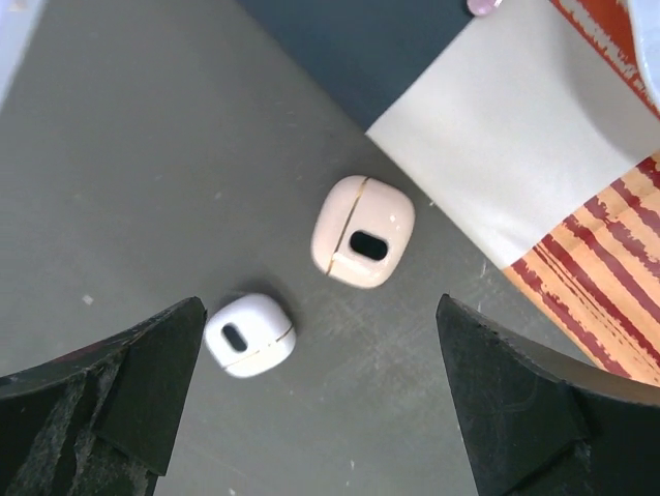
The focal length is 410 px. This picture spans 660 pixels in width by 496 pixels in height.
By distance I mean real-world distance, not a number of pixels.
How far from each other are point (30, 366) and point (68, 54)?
10.06 inches

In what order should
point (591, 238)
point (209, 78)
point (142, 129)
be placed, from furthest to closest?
point (142, 129) → point (209, 78) → point (591, 238)

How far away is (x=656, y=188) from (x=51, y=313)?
0.383 m

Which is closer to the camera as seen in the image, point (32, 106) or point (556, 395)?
point (556, 395)

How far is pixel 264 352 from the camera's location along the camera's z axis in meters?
0.232

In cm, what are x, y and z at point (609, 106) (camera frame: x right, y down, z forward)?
(11.5, -5.8, 16.5)

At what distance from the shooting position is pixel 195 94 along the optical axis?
216 mm

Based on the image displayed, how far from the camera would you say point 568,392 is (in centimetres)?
7.1

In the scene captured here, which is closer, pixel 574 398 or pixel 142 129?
pixel 574 398

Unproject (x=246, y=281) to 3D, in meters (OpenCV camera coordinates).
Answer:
(-0.051, 0.020, 0.247)

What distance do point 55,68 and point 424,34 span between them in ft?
0.691

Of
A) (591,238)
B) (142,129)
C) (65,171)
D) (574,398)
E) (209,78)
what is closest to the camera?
(574,398)

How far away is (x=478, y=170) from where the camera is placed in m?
0.186

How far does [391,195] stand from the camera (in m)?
0.190

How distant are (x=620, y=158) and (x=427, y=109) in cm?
8.4

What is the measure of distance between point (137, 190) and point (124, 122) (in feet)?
0.129

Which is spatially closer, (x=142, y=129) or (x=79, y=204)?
(x=142, y=129)

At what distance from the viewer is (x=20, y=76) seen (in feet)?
0.798

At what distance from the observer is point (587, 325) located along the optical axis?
188mm

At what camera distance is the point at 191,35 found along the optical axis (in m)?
0.206

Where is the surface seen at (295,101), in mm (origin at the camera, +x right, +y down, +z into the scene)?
(-17, -73, 203)

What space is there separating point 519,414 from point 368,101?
0.150m

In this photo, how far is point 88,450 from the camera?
0.077 m
